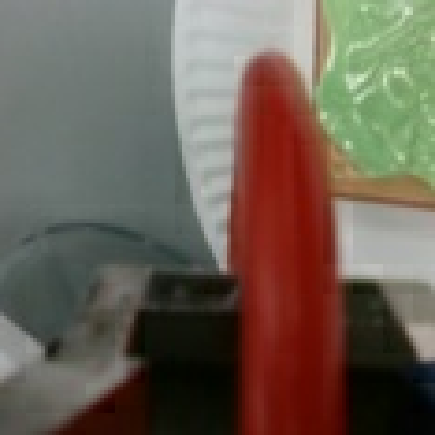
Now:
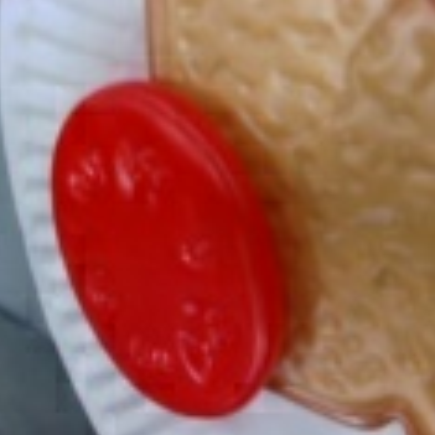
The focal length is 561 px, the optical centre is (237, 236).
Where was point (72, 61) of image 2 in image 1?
out of view
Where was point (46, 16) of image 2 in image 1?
out of view
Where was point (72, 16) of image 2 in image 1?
out of view
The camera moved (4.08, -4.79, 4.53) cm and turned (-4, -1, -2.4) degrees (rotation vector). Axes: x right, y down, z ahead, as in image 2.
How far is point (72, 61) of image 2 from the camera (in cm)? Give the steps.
Same point in image 1: out of view, so can't triangulate
Estimated depth ~ 12.2 cm
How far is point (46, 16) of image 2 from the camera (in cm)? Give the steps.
Same point in image 1: out of view, so can't triangulate
Estimated depth ~ 11.9 cm
